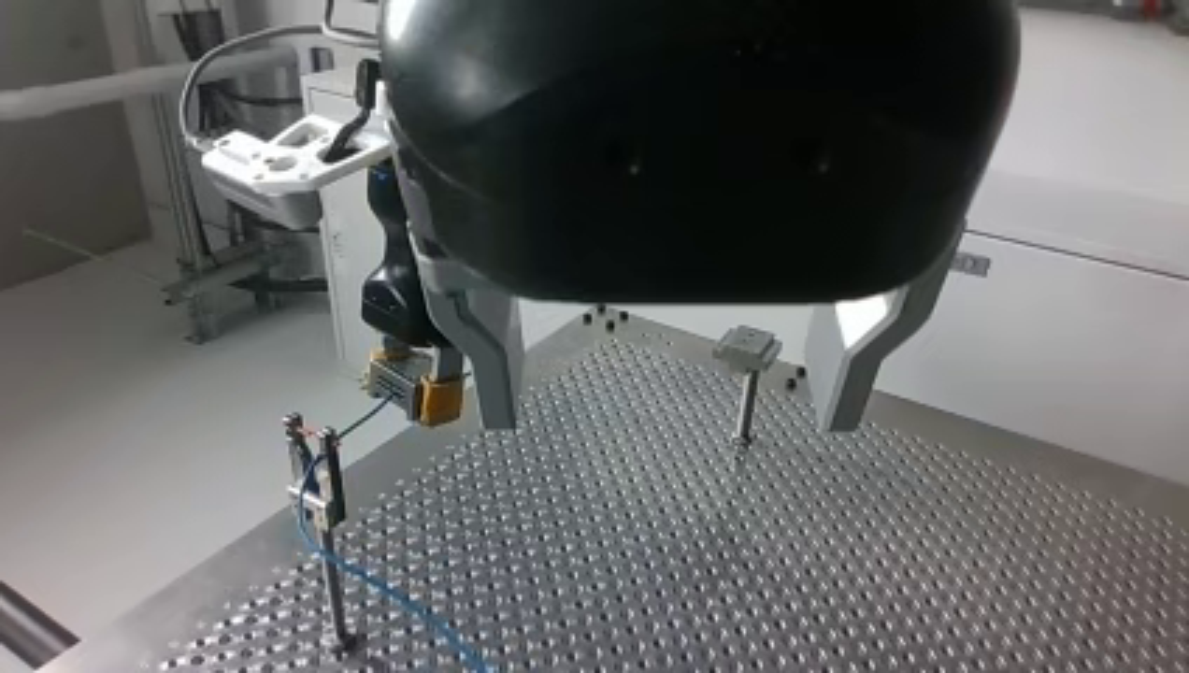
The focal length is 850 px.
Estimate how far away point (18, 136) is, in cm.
245.3
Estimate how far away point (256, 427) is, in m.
1.97
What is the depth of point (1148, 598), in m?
0.61
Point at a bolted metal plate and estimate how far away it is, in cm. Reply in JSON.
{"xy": [612, 545], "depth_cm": 63.4}
